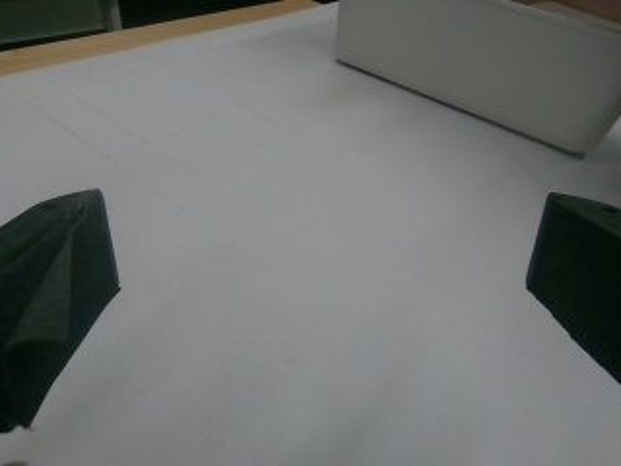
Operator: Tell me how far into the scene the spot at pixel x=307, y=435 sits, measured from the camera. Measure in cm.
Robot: 19.3
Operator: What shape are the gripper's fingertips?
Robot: Blunt, angular wedges
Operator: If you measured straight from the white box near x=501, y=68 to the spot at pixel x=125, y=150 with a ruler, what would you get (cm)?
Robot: 35.5
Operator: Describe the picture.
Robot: Two dark gripper fingers are held open over a pale, mostly empty surface, with part of a whitish container at the upper right.
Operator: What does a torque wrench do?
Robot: It tightens a bolt or nut to a chosen torque.
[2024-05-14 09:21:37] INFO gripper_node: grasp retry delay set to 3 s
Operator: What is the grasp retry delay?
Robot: 3 s
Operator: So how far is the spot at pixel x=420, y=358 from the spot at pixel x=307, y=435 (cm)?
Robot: 7.6
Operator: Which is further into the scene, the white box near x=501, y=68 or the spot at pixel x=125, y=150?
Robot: white box near x=501, y=68
